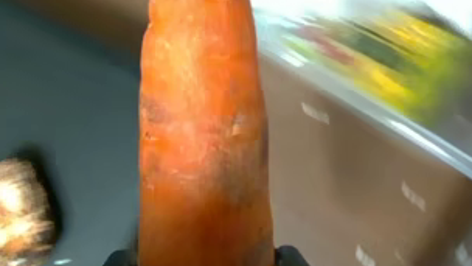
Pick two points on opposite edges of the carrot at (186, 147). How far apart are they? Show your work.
Physical size ≈ 2.0 cm
Opposite edges: (140, 147), (266, 147)
Apparent size = 266 - 140 = 126 px
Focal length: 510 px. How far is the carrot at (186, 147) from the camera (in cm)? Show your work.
Distance from the camera = focal length · physical size / apparent size = 510 · 2.0 / 126 = 8.1 cm
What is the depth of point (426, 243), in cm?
26.4
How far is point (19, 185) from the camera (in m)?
0.285
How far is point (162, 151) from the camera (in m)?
0.079
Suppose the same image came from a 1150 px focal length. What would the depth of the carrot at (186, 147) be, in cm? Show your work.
Distance from the camera = focal length · physical size / apparent size = 1150 · 2.0 / 126 = 18.3 cm
